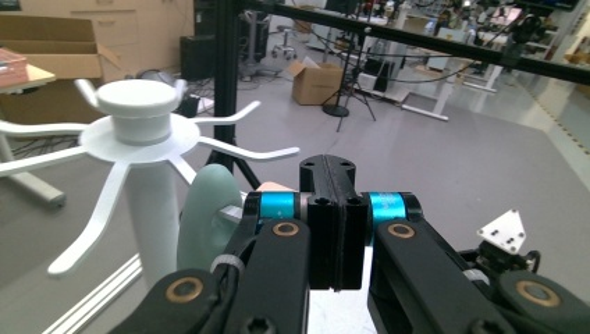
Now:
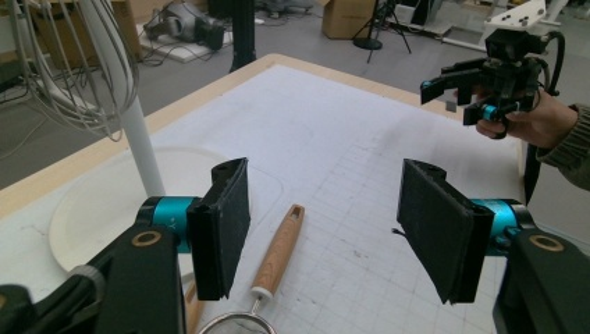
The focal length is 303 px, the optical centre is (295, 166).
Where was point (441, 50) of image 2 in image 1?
[402, 117]
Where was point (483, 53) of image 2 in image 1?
[438, 121]
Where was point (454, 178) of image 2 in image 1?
out of view
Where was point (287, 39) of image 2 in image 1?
[260, 105]
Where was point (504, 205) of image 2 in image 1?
on the gripper
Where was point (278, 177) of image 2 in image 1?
out of view
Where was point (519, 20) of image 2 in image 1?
[505, 241]
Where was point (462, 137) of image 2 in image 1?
hidden
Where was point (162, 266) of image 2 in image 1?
on the gripper
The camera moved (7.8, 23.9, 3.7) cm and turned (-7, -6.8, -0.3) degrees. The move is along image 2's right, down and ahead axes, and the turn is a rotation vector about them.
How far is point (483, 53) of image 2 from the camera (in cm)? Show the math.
In image 1: (438, 121)
Lens distortion: small
Without the rotation = (438, 121) rotated by (7, 6.8, 0.3) degrees = (490, 79)
Parallax in y = 79 - 53 = 26 px
Pixels from centre = 79 - 166 = -87 px
Depth = (focal length * move down - pixels from centre * move ahead) / parallax = (303 * 23.9 - (-87) * 3.7) / 26 = (7241.7 - (-321.9)) / 26 = 7563.6 / 26 = 290.9 cm
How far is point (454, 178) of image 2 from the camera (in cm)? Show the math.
In image 1: out of view, so can't triangulate
Depth: about 43.7 cm
